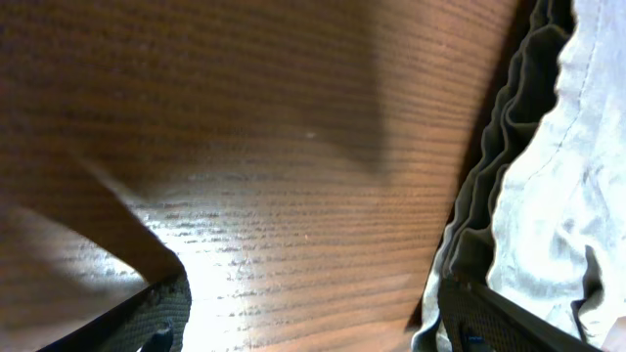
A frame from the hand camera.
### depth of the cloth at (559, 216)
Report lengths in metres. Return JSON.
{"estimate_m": 0.161}

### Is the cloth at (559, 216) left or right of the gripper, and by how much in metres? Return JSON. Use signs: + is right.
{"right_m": 0.126}

